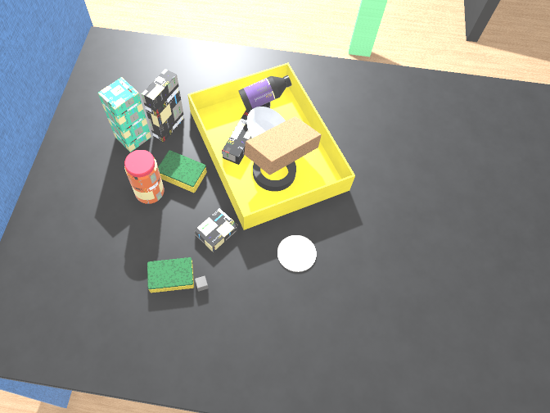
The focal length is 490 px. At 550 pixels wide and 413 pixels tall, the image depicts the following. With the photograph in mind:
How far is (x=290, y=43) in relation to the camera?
2.669 meters

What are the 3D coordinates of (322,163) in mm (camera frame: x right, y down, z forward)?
(126, -116, 1338)

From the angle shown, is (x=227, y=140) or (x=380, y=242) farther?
(x=227, y=140)

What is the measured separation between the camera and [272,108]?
141.3cm

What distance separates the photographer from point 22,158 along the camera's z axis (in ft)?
4.051

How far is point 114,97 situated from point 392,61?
1.852 metres

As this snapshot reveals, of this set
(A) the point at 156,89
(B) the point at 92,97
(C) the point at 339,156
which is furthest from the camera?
(B) the point at 92,97

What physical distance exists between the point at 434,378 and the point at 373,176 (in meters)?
0.518

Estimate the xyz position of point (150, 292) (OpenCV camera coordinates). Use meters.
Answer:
(-0.293, 0.200, 1.147)

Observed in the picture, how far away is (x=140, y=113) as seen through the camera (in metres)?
1.242

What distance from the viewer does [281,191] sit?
1.292 metres

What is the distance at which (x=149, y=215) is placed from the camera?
124.2cm

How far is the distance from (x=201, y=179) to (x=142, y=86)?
0.370m

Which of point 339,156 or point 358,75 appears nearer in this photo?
point 339,156

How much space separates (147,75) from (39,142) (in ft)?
1.193

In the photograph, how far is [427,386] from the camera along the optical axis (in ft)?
3.591

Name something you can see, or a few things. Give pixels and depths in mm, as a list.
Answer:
- jar (144, 176): 1142 mm
- box (164, 105): 1245 mm
- sponge (182, 171): 1263 mm

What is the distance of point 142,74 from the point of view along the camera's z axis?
4.758 ft
